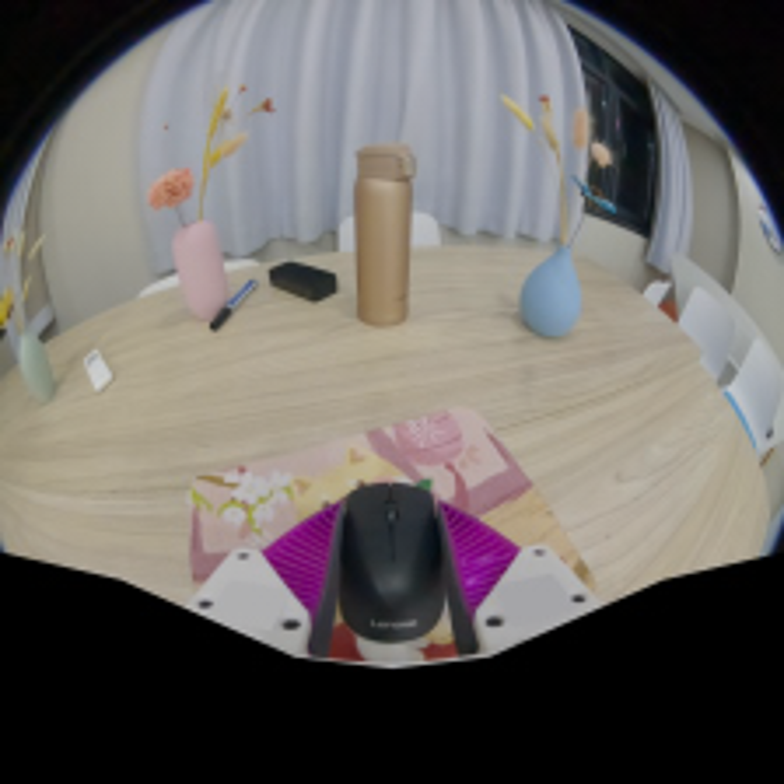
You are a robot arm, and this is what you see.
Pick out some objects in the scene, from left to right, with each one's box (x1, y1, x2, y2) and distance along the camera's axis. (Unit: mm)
1. pink vase: [172, 220, 228, 322], 314 mm
2. small white plastic object: [186, 550, 312, 658], 68 mm
3. pink floral mouse pad: [189, 410, 592, 658], 235 mm
4. black case: [270, 262, 336, 301], 407 mm
5. white chair: [340, 214, 441, 252], 953 mm
6. gold water bottle: [354, 144, 416, 326], 245 mm
7. small white plastic object: [476, 546, 602, 654], 69 mm
8. blue vase: [518, 245, 581, 336], 325 mm

